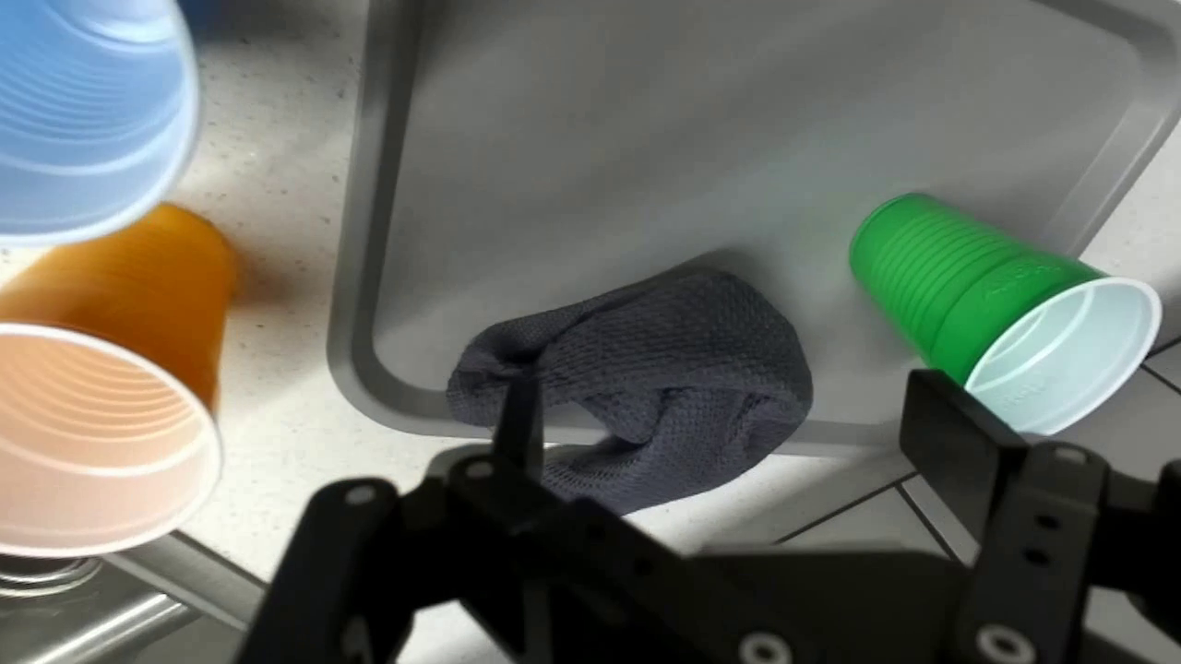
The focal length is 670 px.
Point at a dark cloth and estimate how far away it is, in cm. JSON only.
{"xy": [670, 353], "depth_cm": 31.3}
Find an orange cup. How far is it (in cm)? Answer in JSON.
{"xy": [113, 307], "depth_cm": 20.0}
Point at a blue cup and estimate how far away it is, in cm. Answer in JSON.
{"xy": [100, 112], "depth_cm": 20.8}
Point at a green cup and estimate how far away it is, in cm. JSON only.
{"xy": [1039, 298], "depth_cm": 26.8}
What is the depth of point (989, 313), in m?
0.280
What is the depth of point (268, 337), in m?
0.327
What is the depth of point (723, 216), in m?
0.347
